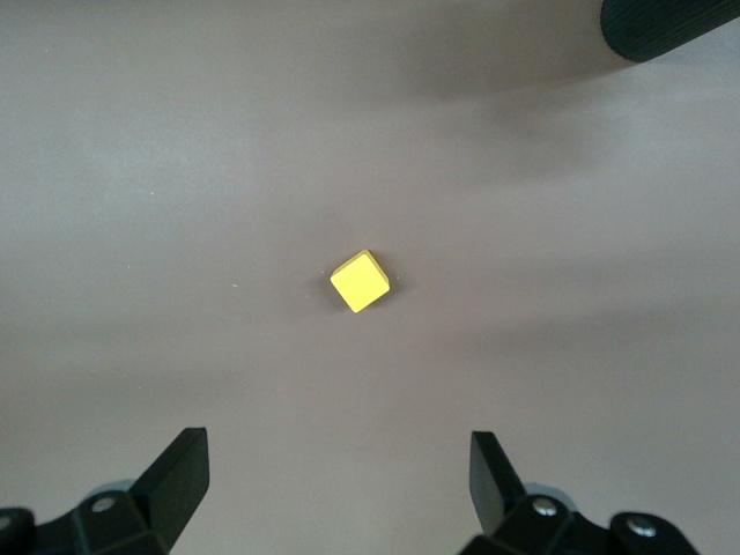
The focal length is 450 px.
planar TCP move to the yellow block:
right: 0.0 in and up: 0.7 in
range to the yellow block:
19.3 in
